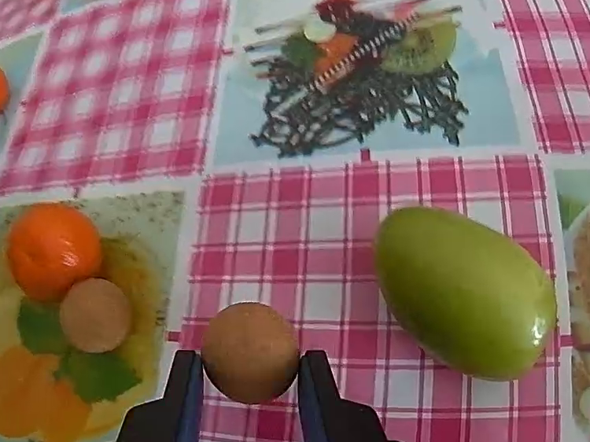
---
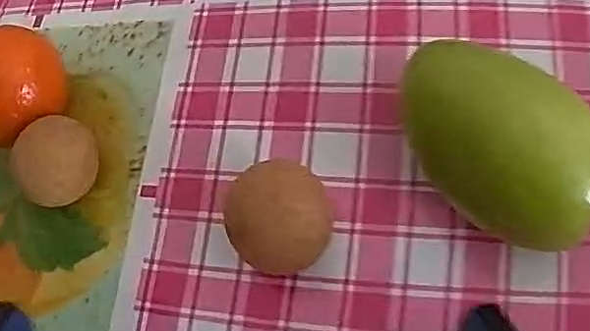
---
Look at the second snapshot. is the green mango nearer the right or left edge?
right
